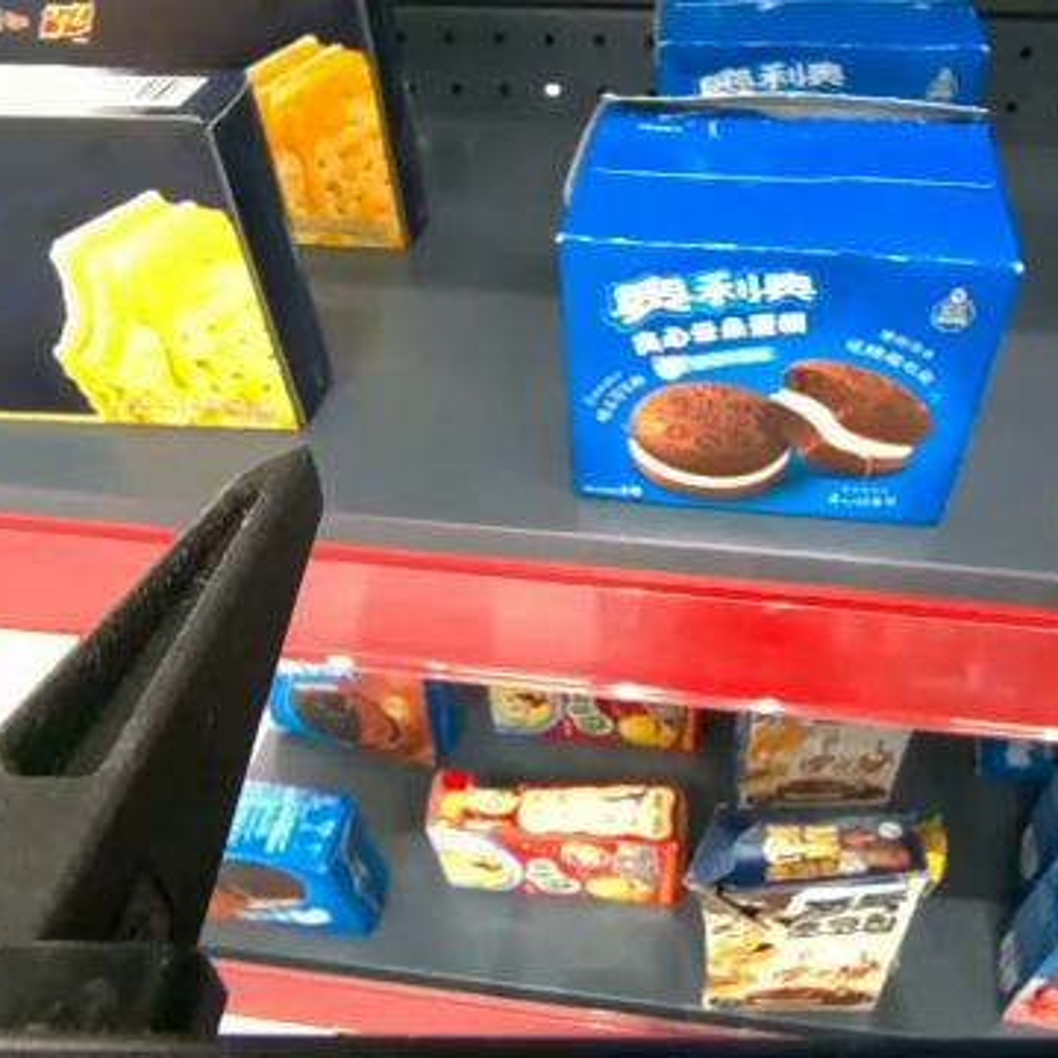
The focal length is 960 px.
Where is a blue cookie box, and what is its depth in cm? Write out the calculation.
Location: (792, 224)
Endpoints: (561, 284), (1006, 321)
Apparent span = sqrt((1006 - 561)^2 + (321 - 284)^2) = 447 px
True span: about 10.2 cm
Depth = focal length * true span / apparent span = 960 * 10.2 / 447 = 21.9 cm
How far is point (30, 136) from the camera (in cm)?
23.3
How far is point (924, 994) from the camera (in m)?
0.548
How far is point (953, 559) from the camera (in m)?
0.255
